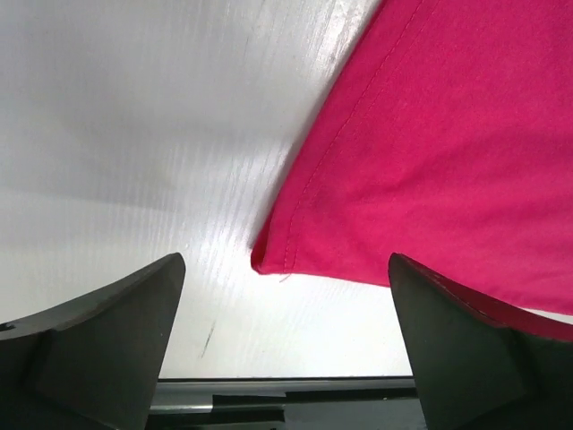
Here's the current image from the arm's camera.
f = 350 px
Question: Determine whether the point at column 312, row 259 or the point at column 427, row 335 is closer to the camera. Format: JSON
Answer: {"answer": "point at column 427, row 335"}

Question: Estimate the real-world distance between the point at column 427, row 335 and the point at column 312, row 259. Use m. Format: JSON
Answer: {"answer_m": 0.097}

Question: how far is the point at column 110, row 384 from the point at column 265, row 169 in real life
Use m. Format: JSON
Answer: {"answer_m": 0.105}

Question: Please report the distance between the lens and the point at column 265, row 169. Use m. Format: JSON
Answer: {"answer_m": 0.164}

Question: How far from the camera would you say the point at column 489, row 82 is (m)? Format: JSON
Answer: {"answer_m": 0.156}

